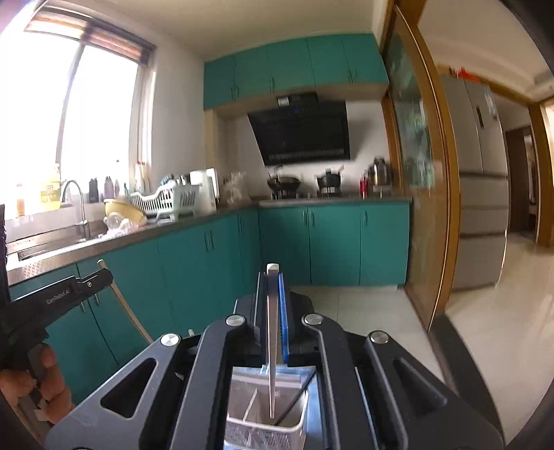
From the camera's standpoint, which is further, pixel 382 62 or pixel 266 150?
pixel 266 150

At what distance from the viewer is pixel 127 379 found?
0.043 metres

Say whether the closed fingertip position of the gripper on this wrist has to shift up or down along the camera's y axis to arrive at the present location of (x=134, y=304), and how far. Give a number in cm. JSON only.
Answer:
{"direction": "down", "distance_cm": 26.1}

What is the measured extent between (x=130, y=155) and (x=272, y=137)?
51.95 inches

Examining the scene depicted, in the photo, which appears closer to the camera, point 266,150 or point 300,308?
point 300,308

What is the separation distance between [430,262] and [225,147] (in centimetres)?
223.9

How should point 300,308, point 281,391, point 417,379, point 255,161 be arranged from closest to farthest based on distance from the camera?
point 417,379 < point 300,308 < point 281,391 < point 255,161

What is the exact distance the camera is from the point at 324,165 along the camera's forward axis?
2.100m

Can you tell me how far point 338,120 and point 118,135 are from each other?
1.817m

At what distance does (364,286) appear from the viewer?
5.545 feet

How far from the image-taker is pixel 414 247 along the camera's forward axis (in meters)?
1.432

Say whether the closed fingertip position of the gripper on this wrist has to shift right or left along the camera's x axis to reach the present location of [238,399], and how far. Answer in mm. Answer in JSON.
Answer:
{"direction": "left", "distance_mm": 52}

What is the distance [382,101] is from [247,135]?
1553 millimetres

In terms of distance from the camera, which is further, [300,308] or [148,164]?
[148,164]

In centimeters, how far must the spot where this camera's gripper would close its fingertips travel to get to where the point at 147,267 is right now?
79.4

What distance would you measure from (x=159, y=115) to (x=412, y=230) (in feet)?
7.398

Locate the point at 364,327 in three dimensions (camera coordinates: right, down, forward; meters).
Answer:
(0.602, 0.678, 1.218)

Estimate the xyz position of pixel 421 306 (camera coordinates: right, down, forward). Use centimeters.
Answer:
(103.8, 56.9, 115.7)

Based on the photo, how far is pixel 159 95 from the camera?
1.320m

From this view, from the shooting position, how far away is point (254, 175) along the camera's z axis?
90.98 inches

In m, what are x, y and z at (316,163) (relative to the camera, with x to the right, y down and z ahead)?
(0.442, -0.637, 2.116)

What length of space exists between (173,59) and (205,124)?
0.799m

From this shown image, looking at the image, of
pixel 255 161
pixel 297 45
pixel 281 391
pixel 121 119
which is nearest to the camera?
pixel 281 391

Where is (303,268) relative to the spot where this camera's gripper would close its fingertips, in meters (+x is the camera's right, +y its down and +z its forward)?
(0.256, 0.337, 1.684)

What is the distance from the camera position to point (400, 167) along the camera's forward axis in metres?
1.724

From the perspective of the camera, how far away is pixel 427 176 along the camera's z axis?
1.115 meters

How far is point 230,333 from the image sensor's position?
0.234ft
